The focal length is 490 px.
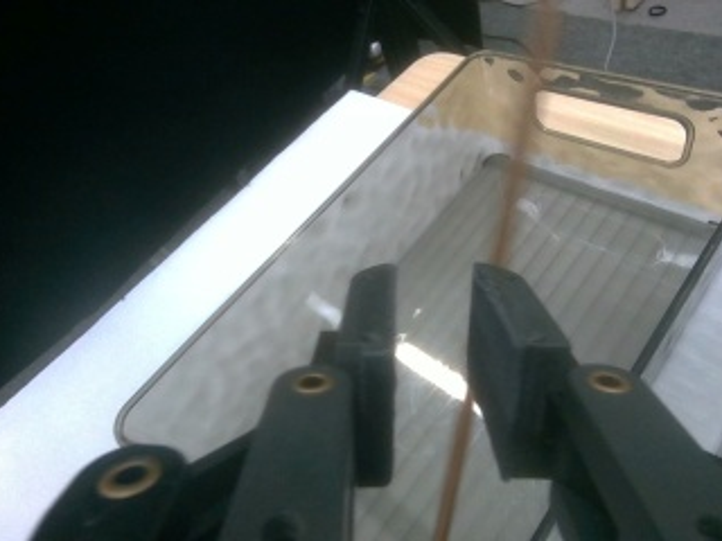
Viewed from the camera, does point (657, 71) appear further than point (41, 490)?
Yes

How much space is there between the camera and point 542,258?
0.867 feet

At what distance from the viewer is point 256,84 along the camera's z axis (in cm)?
118.3

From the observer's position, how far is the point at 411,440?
0.232m

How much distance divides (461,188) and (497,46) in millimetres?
1406

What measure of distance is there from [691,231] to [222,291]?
28.0 centimetres

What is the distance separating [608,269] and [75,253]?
44.31 inches

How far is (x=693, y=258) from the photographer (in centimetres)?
23.5

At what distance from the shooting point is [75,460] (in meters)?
0.292

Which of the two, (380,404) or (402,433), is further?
(402,433)

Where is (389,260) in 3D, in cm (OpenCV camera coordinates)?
(1.7, -0.6, 29.0)

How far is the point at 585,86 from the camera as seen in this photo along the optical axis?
23.7 cm

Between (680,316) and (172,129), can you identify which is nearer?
(680,316)

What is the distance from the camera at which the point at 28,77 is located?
858 millimetres

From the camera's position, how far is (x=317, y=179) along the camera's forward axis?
0.367m

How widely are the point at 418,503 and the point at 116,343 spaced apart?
23.1cm

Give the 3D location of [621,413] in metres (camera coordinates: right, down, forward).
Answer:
(0.034, 0.018, 0.061)

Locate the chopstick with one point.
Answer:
(508,226)
